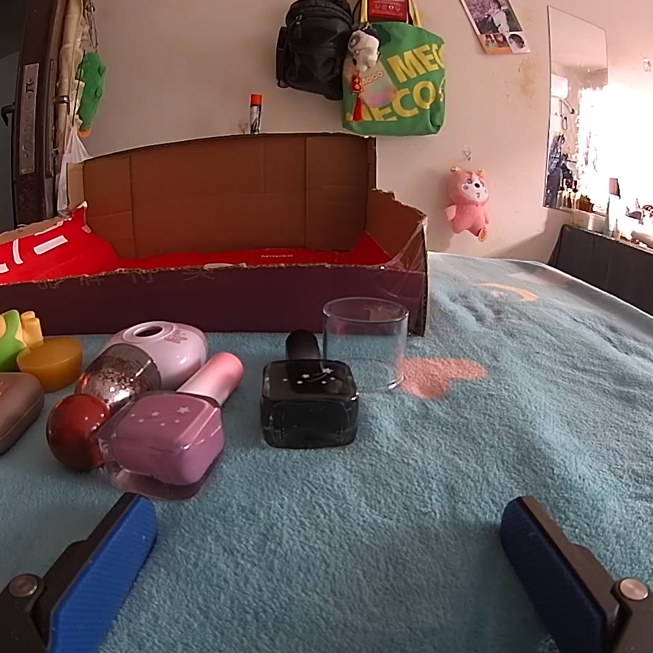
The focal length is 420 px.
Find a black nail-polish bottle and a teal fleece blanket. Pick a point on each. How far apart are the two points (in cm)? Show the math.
Black nail-polish bottle: at (310, 396), depth ≈ 13.8 cm
Teal fleece blanket: at (328, 619), depth ≈ 8.3 cm
Offset in the image plane ≈ 4.9 cm
Depth offset = 13.8 - 8.3 = 5.5 cm
Straight-line distance = √(offset in the image plane² + depth offset²) = √(4.9² + 5.5²) = 7.4 cm
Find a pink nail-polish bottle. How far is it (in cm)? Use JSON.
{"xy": [163, 444], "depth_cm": 11.4}
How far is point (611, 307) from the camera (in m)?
0.331
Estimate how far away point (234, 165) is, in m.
0.411
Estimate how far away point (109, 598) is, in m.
0.074
